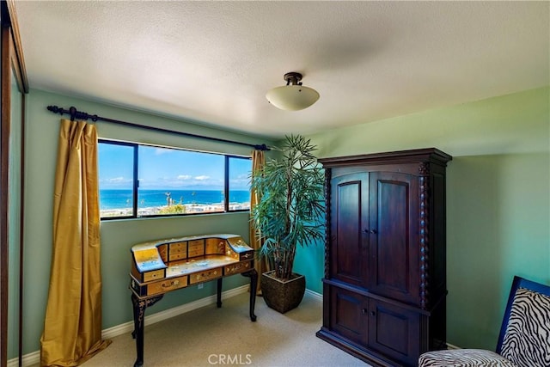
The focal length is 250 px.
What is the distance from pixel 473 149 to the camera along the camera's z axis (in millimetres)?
2303

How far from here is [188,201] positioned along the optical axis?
10.6 ft

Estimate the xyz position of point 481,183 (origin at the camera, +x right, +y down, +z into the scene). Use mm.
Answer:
(1845, 0, 2254)

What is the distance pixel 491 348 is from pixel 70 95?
4324 mm

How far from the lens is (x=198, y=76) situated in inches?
73.9

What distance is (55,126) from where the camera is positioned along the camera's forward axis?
87.8 inches

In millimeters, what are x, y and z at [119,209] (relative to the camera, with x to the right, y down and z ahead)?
(-1640, 271, 2654)

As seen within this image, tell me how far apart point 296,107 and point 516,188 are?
1.95 meters

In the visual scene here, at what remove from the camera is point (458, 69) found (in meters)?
1.71

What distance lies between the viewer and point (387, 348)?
7.22 feet

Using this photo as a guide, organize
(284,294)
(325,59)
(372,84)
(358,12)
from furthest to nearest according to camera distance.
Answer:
1. (284,294)
2. (372,84)
3. (325,59)
4. (358,12)

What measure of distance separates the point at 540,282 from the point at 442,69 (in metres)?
1.83

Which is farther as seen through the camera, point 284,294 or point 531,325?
point 284,294

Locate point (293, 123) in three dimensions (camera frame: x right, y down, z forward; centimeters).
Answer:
(23, -75, 315)

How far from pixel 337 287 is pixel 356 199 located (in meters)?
0.92

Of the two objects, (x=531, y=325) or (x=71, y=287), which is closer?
(x=531, y=325)

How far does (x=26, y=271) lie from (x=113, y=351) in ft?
3.35

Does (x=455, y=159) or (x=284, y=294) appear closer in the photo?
(x=455, y=159)

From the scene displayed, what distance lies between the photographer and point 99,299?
2.36 m

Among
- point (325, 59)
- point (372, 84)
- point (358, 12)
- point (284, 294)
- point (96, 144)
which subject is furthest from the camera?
point (284, 294)

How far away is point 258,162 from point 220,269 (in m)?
1.67

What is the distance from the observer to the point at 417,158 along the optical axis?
203cm

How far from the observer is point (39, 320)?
216cm
